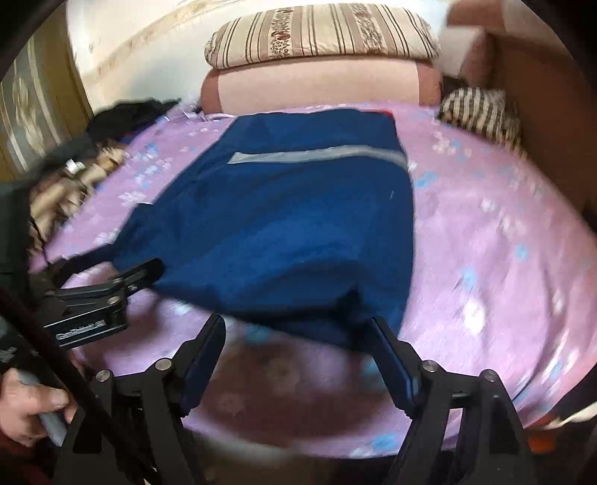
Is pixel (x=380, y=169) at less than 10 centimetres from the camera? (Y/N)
N
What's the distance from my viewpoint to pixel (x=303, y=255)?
15.9 centimetres
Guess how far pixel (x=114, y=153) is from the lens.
50.1 centimetres
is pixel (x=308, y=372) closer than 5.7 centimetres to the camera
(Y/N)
N
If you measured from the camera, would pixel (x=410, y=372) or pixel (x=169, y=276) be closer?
pixel (x=410, y=372)
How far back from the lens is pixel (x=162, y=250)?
19.8 centimetres
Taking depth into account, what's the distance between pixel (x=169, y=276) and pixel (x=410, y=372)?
18.6 centimetres
